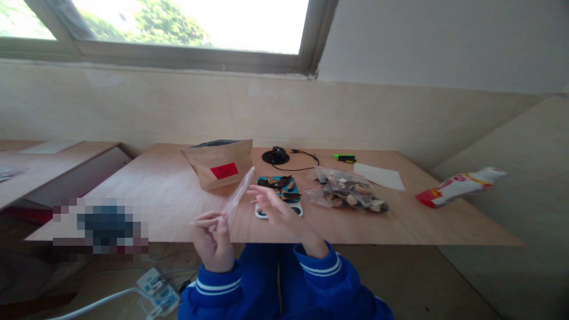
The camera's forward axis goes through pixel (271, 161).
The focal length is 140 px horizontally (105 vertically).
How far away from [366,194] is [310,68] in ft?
1.81

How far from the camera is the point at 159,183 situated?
484 millimetres

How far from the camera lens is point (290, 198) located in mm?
417

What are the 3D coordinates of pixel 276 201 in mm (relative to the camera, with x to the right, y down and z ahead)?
(8, 95, 251)

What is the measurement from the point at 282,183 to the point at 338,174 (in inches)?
7.34

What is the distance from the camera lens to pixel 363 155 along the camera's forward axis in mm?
670

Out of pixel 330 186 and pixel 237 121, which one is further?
pixel 237 121

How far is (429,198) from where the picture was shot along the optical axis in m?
0.44

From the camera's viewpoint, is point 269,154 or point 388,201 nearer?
point 388,201

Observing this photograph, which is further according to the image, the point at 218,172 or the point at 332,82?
the point at 332,82

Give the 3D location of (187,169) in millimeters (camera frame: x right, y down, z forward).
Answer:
(-337, 44, 568)

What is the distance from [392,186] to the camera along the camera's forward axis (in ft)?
1.69

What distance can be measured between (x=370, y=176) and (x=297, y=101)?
48.5 centimetres

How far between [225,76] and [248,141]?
340 millimetres

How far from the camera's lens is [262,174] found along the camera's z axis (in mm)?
530

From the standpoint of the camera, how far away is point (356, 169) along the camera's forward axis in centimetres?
59.7

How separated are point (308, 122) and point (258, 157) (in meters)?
0.30

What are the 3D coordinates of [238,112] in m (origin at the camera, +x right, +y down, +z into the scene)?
(-0.137, -0.269, 0.591)

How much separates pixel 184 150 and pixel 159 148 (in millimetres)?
495

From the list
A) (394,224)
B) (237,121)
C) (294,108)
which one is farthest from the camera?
(237,121)

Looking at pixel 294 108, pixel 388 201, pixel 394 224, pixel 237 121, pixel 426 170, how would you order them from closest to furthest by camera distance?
pixel 394 224, pixel 388 201, pixel 294 108, pixel 237 121, pixel 426 170

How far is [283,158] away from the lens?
0.62 meters

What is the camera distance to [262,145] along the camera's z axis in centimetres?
71.8
